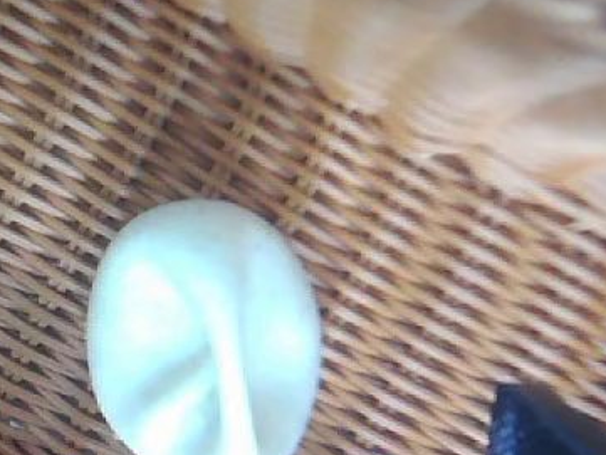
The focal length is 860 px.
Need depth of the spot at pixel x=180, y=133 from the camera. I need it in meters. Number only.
0.201

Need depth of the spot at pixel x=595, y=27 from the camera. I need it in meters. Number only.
0.130

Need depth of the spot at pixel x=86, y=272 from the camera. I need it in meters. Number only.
0.203

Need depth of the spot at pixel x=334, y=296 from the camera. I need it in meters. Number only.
0.210

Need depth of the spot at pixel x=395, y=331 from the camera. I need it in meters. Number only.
0.211

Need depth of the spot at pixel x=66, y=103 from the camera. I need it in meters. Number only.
0.197

